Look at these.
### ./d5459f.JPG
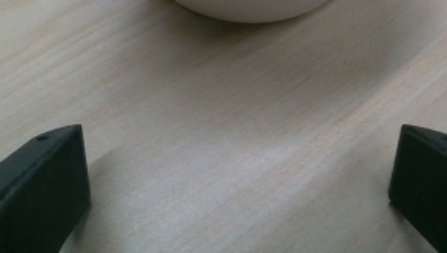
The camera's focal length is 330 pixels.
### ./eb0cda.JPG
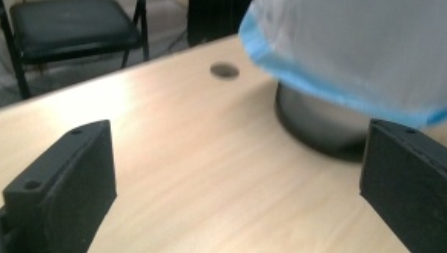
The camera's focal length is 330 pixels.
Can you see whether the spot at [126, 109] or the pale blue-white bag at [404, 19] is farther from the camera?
the spot at [126, 109]

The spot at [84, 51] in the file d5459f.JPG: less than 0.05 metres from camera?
no

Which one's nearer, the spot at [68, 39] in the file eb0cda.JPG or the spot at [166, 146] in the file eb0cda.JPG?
the spot at [166, 146] in the file eb0cda.JPG

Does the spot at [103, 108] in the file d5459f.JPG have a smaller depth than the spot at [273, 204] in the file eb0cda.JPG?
yes

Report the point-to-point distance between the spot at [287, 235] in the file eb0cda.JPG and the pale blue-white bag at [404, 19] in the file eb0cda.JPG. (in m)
0.226 metres

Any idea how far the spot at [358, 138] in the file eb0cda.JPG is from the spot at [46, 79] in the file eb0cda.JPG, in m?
1.585 metres

